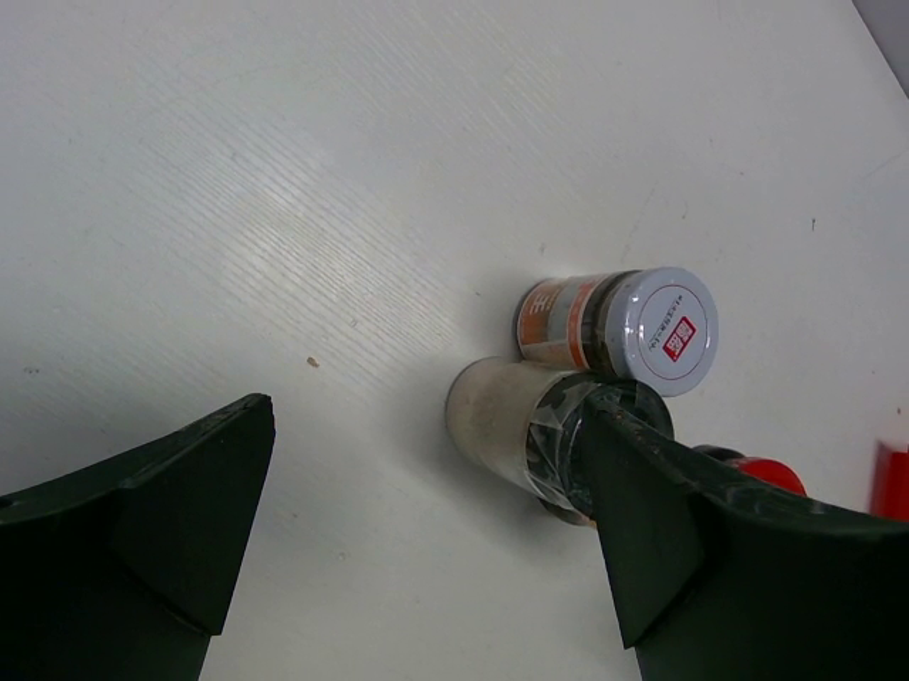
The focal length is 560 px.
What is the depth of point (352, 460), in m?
0.294
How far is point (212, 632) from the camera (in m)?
0.112
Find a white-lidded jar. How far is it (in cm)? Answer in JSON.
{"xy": [642, 325], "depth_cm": 24.9}
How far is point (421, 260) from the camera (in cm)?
30.5
